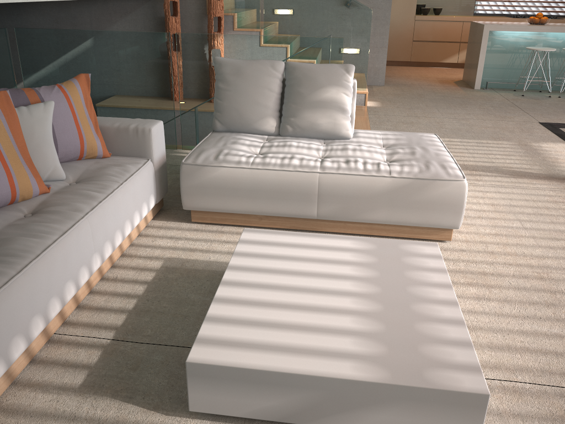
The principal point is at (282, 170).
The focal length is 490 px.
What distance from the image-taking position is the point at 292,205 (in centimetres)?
273

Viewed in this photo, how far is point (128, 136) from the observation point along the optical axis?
278 centimetres

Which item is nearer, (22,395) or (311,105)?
(22,395)

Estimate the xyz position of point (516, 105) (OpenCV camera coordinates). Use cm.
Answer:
(293, -83, 612)

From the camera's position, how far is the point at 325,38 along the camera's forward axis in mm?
3744

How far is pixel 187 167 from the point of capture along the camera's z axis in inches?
108

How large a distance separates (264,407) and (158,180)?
1684 millimetres

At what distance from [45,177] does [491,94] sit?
605 cm

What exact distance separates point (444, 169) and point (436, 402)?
4.91 ft

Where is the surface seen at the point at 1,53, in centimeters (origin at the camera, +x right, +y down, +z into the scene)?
(-228, -96, 396)

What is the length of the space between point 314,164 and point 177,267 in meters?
0.92

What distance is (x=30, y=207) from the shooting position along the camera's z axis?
7.15 ft

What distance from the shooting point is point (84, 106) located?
2688mm

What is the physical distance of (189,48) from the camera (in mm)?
3904

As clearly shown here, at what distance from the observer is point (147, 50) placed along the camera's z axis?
395cm

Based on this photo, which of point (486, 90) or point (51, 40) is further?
point (486, 90)

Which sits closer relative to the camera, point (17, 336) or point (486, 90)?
point (17, 336)

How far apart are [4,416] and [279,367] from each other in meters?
0.93

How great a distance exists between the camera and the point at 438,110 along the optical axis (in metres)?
5.79

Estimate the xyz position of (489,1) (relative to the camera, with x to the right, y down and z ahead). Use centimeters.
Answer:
(389, -319, 919)

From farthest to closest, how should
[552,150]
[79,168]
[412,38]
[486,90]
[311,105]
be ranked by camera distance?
[412,38] > [486,90] > [552,150] > [311,105] > [79,168]

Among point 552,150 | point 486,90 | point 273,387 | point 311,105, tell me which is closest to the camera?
point 273,387

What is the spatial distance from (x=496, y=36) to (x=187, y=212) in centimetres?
575
